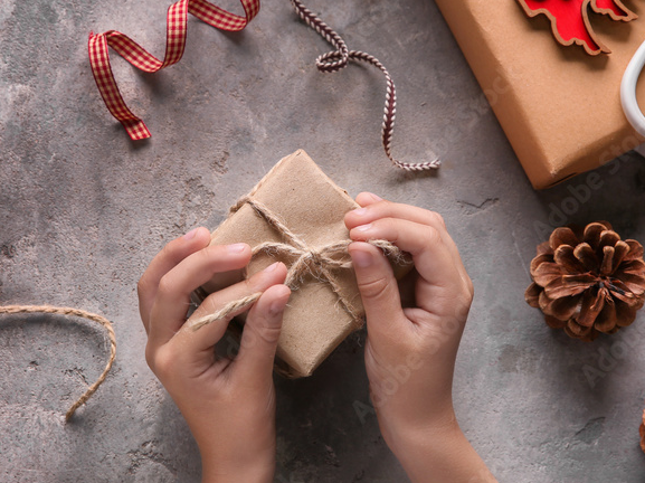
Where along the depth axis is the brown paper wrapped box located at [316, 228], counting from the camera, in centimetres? 38.3 cm
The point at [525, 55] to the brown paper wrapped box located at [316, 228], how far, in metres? 0.120 m
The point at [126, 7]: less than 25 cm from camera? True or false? false
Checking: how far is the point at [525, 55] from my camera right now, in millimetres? 404 mm
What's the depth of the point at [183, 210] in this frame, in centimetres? 43.1 cm
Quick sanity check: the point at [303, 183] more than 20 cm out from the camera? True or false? true
